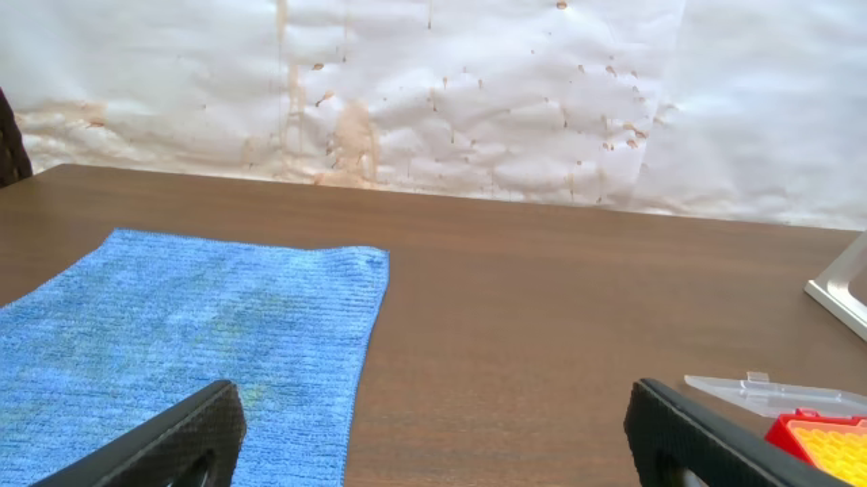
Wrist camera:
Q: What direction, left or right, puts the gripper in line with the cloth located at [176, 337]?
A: Left
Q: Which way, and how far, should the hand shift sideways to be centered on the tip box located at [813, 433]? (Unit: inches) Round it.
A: Right by 8 inches
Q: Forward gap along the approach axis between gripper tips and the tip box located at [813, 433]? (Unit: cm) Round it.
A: ~11 centimeters
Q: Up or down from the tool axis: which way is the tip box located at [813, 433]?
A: Down
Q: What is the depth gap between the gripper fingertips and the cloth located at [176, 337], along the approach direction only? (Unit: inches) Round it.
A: ~7 inches
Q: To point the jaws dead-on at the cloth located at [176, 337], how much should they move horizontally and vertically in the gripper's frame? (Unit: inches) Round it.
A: Left by 8 inches; down by 6 inches
